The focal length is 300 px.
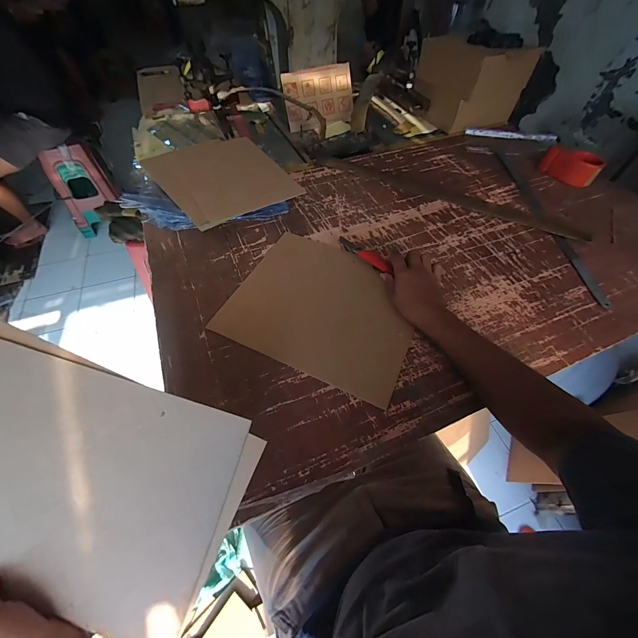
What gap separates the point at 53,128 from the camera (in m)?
1.742

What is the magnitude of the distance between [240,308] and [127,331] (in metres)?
1.625

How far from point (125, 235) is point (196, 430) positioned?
1.180m

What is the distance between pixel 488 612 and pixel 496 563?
5.7cm

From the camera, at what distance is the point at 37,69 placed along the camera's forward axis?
1.570 m

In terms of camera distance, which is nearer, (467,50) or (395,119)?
(467,50)

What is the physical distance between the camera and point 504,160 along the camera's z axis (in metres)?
0.936

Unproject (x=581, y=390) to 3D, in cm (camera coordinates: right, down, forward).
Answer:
(97.1, 26.3, 109.4)

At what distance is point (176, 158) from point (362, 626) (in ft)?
3.001

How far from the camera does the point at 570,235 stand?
2.326ft

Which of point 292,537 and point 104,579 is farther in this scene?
point 292,537

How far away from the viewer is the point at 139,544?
31.4 centimetres

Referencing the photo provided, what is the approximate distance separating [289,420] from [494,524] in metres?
0.396

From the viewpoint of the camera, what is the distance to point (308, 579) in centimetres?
47.0

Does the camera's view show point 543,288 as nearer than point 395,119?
Yes

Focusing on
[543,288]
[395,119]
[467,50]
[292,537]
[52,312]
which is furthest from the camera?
[52,312]

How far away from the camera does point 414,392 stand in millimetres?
474

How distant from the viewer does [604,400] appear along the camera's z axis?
3.675ft

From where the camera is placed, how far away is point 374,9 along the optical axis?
5.073ft

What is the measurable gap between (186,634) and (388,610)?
1.031m

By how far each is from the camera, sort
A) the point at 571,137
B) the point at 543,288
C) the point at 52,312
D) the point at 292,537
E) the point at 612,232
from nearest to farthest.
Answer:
the point at 292,537
the point at 543,288
the point at 612,232
the point at 571,137
the point at 52,312

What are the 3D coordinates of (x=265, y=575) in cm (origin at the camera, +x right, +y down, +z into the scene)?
(-9.5, 45.3, 52.2)

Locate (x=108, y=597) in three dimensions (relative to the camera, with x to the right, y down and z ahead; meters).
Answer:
(-0.216, 0.286, 0.303)
